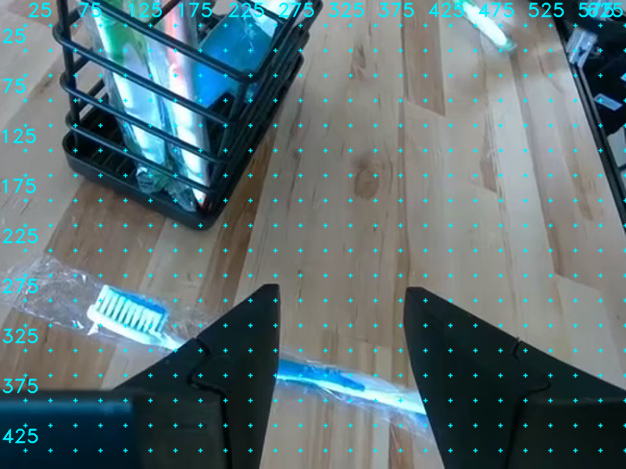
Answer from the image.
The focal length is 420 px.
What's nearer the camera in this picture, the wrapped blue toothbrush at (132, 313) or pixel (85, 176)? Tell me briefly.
The wrapped blue toothbrush at (132, 313).

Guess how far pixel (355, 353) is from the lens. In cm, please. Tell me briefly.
Depth: 21.7 centimetres.

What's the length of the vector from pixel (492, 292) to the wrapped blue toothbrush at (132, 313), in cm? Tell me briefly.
Close to 21.7 centimetres.

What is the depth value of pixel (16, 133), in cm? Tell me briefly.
It's about 20.7 centimetres away.

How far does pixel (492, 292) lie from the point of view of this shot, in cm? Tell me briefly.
The camera is 27.6 centimetres from pixel (492, 292).

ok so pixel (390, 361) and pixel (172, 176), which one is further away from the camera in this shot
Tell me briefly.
Pixel (390, 361).

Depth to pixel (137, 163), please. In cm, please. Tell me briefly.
20.3 centimetres from the camera.

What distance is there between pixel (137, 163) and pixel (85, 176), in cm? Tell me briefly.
Estimated: 3.0 centimetres.

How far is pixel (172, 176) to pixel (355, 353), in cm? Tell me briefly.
Somewhere around 12.6 centimetres.

